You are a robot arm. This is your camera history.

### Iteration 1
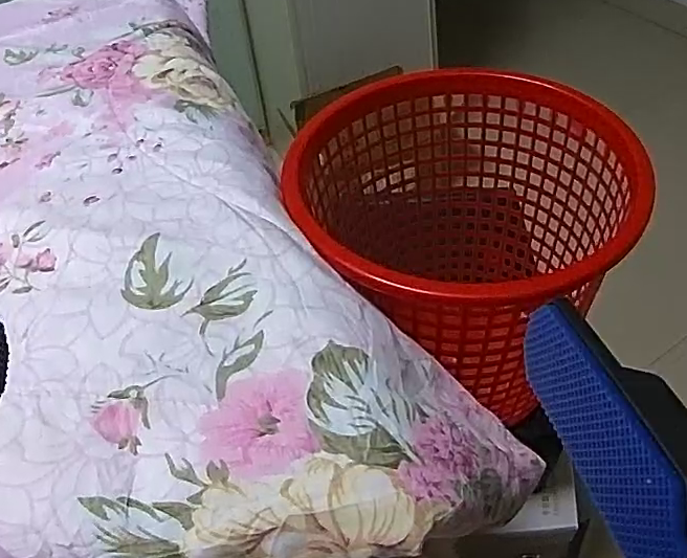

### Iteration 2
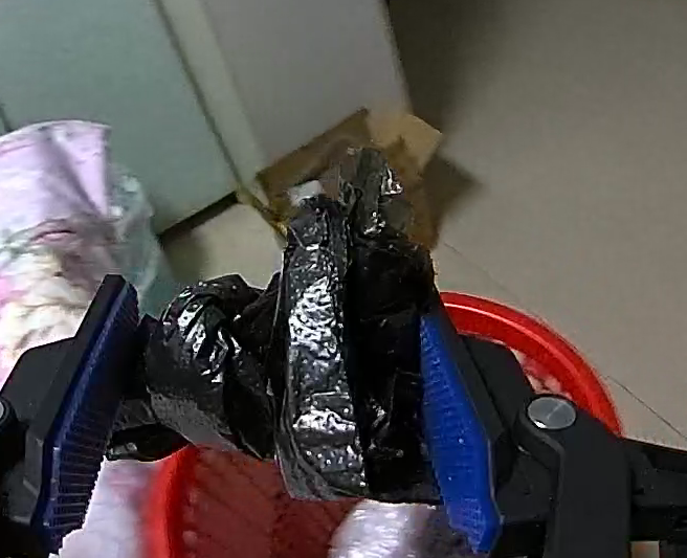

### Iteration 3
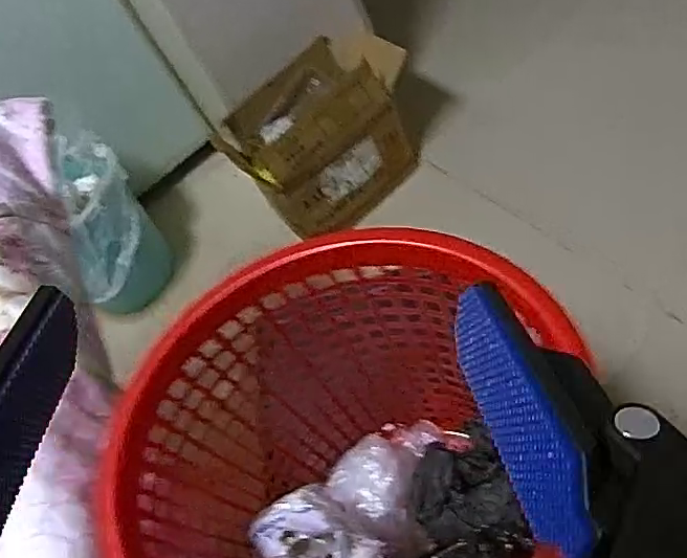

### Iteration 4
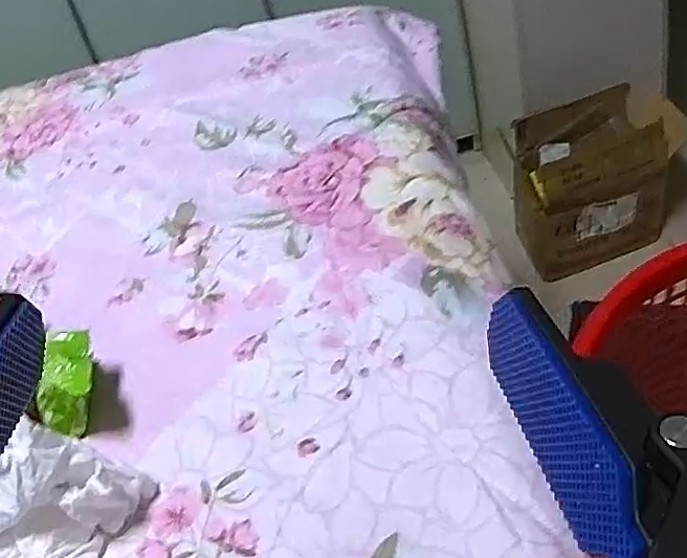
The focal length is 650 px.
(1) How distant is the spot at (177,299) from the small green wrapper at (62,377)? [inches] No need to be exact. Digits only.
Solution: 3
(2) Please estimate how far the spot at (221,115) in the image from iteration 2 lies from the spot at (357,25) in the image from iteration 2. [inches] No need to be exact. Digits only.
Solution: 13
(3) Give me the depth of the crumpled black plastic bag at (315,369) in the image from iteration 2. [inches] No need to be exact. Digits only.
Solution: 4
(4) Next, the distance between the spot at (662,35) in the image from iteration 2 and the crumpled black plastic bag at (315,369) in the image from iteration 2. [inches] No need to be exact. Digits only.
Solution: 71
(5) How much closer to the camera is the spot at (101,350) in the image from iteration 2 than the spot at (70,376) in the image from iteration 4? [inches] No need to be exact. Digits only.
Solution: 7
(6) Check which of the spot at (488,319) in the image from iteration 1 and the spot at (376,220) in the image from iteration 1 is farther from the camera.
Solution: spot at (376,220) in the image from iteration 1
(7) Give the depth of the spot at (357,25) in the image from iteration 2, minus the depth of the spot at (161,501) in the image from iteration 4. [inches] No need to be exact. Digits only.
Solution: 33
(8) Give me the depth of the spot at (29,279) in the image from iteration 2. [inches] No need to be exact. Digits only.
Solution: 15
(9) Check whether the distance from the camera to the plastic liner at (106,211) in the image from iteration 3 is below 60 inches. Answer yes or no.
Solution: yes
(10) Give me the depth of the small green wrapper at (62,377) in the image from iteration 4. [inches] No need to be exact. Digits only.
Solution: 11
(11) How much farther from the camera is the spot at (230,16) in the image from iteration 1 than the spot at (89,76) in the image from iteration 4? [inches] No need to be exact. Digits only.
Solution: 30
